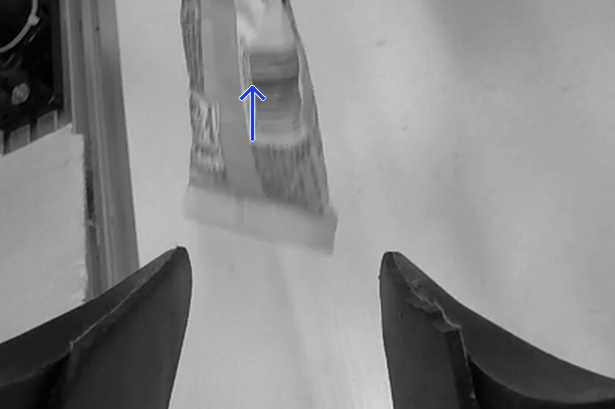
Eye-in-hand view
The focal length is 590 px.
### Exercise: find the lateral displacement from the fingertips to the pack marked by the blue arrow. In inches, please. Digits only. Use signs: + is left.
0.4

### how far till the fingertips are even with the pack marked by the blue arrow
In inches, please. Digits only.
2.3

